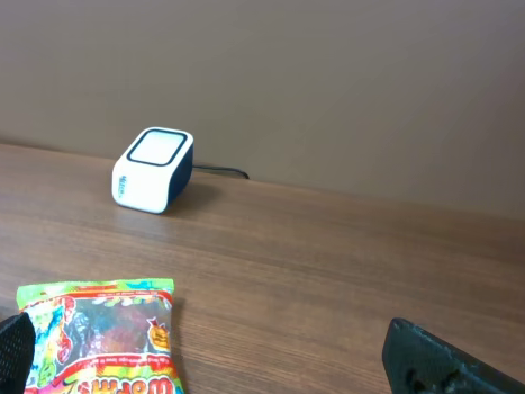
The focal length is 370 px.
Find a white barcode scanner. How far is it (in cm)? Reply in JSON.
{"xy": [153, 167], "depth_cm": 50.3}
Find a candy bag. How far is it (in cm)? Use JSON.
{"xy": [101, 320], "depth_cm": 28.7}
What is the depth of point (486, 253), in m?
0.458
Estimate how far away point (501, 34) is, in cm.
45.1
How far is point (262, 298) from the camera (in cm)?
36.9
